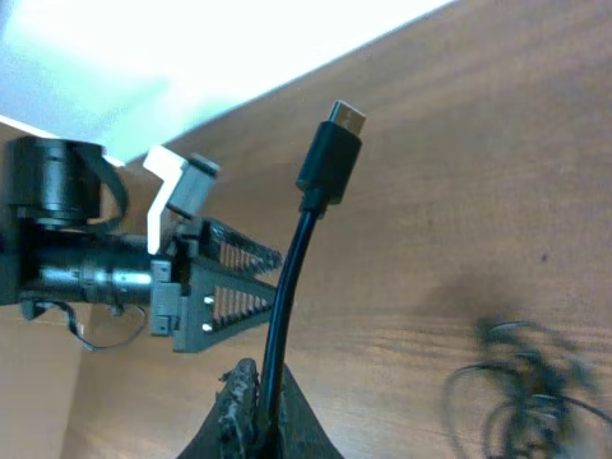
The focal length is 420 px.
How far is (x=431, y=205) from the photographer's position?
0.462 metres

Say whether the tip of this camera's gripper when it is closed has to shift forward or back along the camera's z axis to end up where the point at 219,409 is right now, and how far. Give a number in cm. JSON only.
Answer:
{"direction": "back", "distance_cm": 2.7}

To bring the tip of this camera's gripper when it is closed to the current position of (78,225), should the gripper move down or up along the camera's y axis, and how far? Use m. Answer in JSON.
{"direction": "up", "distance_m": 0.038}

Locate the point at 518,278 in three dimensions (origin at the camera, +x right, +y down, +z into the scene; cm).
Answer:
(18.9, 4.4, 38.9)

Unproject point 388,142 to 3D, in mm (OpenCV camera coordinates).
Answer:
(100, -108, 522)

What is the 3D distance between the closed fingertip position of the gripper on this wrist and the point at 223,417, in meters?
0.030

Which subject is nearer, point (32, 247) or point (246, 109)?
point (32, 247)

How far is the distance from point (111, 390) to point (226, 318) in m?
0.647

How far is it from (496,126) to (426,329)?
219mm

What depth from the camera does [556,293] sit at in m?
0.367

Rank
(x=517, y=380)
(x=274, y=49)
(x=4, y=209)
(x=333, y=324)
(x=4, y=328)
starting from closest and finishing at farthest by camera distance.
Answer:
(x=4, y=209) → (x=517, y=380) → (x=333, y=324) → (x=274, y=49) → (x=4, y=328)

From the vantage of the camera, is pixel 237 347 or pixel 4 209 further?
pixel 237 347

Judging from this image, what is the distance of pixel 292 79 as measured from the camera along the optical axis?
68.1 cm

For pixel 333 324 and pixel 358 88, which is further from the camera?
pixel 358 88

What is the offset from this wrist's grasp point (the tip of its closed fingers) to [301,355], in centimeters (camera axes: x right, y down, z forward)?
(0.3, 12.1, 42.2)

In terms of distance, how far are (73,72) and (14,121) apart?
30.7 cm

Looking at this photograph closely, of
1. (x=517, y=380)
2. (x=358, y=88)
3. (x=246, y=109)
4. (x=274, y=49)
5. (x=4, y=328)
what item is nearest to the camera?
(x=517, y=380)

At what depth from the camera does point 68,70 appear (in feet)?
2.286

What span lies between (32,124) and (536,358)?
3.394 ft

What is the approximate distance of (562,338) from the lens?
0.356 metres

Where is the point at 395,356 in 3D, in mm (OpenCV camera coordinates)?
(92, 132, 440)

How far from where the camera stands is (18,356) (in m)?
0.810

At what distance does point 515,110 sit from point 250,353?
432 millimetres

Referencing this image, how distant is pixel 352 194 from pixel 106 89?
1.734 ft

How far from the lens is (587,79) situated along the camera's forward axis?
400 mm

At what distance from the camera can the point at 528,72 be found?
43.6 centimetres

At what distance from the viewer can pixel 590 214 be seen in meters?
0.368
